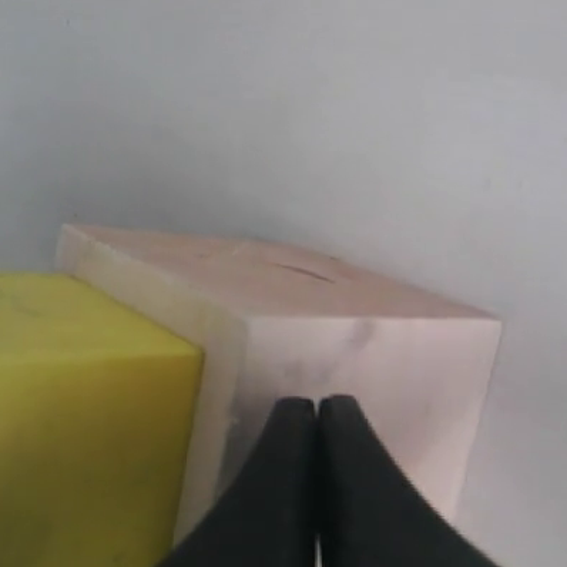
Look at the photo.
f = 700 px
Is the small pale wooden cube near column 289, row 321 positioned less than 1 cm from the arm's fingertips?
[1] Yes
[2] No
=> [2] No
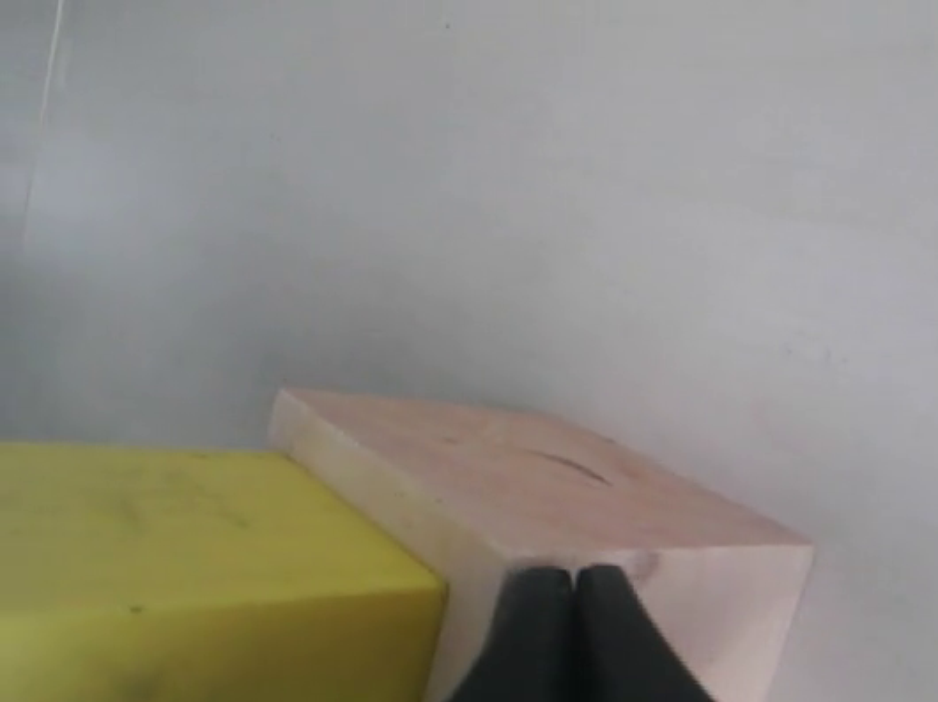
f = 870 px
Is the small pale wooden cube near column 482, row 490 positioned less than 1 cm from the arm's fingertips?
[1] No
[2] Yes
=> [1] No
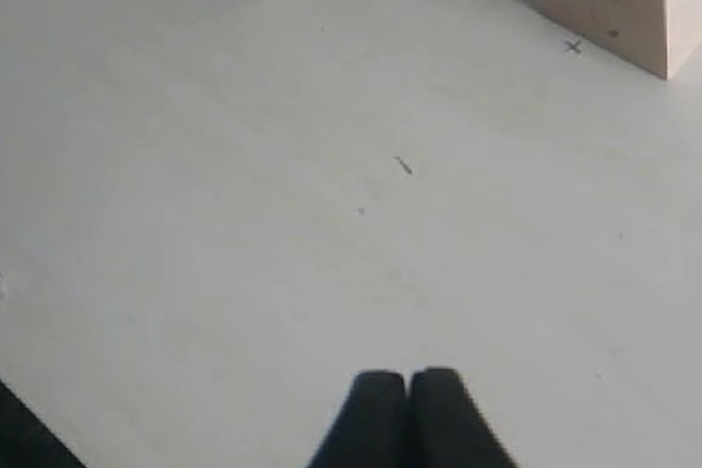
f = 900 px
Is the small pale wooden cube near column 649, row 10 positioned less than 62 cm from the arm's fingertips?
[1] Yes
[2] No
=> [1] Yes
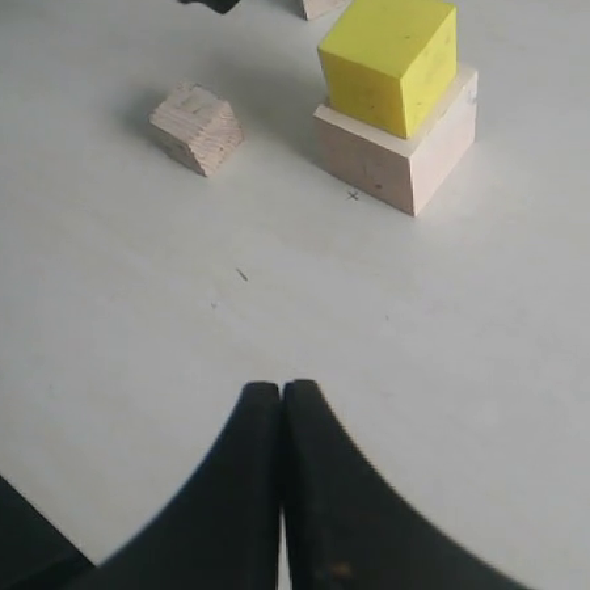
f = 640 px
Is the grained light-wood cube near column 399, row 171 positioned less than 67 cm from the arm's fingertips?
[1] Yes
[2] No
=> [1] Yes
